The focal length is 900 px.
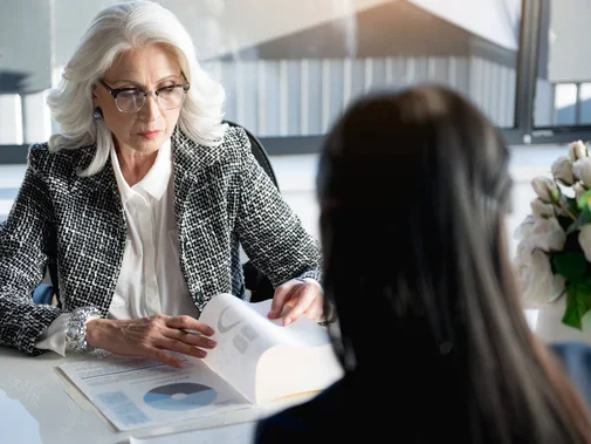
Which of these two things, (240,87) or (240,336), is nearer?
(240,336)

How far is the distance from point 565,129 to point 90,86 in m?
2.16

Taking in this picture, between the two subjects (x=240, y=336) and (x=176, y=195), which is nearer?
(x=240, y=336)

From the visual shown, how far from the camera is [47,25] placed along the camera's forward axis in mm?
2973

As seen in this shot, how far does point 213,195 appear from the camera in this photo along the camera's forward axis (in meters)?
1.91

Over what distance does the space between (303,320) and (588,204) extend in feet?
1.69

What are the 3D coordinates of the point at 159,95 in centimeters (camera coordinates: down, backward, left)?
(-26, -184, 28)

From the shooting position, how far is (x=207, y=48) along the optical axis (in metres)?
3.13

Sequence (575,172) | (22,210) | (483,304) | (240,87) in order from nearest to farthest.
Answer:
(483,304), (575,172), (22,210), (240,87)

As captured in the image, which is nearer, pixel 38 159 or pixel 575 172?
pixel 575 172

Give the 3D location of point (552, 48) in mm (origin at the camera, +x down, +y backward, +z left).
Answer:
(-653, -3407, -970)

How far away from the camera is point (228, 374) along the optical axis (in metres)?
1.39

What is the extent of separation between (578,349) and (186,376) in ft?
2.22

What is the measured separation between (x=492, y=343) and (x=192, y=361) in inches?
33.8

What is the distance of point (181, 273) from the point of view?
1883 millimetres

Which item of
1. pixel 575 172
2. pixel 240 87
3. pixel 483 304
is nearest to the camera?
pixel 483 304

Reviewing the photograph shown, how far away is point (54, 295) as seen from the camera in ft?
6.73

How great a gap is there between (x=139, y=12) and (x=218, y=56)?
1341 mm

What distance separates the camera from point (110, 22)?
1.82 metres

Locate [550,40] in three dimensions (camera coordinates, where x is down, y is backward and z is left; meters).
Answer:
(-0.68, -3.40, -0.96)

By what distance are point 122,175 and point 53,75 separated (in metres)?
1.26

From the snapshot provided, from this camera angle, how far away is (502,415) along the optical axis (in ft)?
2.33

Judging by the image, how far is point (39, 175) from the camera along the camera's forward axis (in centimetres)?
186
